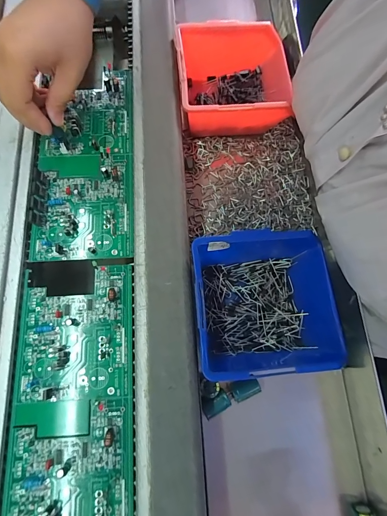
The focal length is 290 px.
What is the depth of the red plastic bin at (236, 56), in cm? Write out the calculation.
Opposite edges: (178, 81), (291, 81)
Physical size: about 13.3 cm
Size in pixels = 291 - 178 = 113 px
Distance from the camera = focal length * physical size / size in pixels = 290 * 13.3 / 113 = 34.1 cm
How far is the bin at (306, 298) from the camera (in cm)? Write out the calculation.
Opposite edges: (195, 314), (338, 314)
Physical size: about 13.5 cm
Size in pixels = 338 - 195 = 143 px
Distance from the camera = focal length * physical size / size in pixels = 290 * 13.5 / 143 = 27.4 cm
